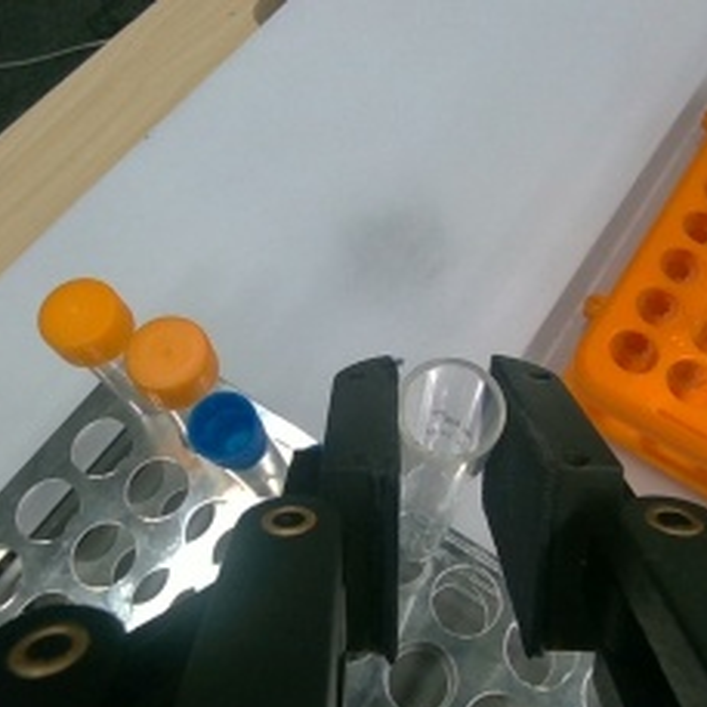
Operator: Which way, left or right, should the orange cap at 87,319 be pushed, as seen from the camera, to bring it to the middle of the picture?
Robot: Right
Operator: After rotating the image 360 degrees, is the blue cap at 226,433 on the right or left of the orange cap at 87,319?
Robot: Right
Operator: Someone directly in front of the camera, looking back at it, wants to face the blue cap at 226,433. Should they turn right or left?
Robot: Right
